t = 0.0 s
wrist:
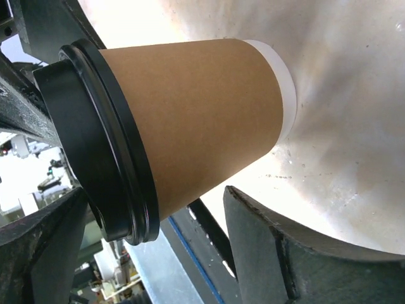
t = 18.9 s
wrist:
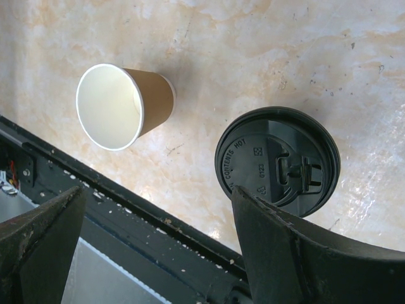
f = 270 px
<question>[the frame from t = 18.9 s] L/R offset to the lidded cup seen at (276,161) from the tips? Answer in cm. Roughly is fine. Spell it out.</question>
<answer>Right eight centimetres.</answer>
